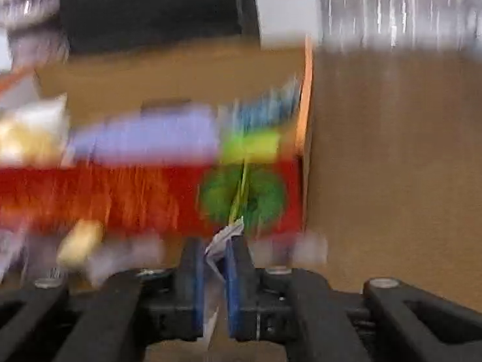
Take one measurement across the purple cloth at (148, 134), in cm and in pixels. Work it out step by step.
Real size ≈ 14.8 cm
Edge pixels: (69, 136), (218, 133)
Size in pixels = √((218 - 69)² + (136 - 133)²) = 149 px
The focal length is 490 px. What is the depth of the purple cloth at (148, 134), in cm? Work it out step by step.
Distance from the camera = focal length · real size / size in pixels = 490 · 14.8 / 149 = 48.7 cm
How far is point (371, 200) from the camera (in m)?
0.343
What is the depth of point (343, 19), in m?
0.643
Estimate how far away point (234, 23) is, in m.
0.592
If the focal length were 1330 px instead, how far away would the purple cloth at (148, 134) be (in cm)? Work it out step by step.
Distance from the camera = focal length · real size / size in pixels = 1330 · 14.8 / 149 = 132.1 cm
